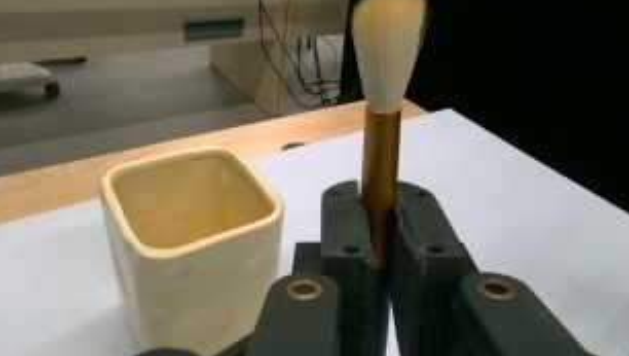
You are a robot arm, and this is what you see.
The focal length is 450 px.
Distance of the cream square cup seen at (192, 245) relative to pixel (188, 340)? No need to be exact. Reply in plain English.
Pixel (188, 340) and the cream square cup seen at (192, 245) sit about 72 millimetres from each other.
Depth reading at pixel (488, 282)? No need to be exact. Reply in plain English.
Judging by eye, pixel (488, 282) is 71 millimetres from the camera.
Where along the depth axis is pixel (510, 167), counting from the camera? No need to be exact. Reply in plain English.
The estimated depth of pixel (510, 167) from the camera is 529 millimetres.
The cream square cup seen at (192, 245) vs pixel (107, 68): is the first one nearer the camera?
yes
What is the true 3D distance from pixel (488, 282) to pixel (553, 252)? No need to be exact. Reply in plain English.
The direct distance between pixel (488, 282) and pixel (553, 252) works out to 397 millimetres.
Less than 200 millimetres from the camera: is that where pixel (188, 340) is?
no
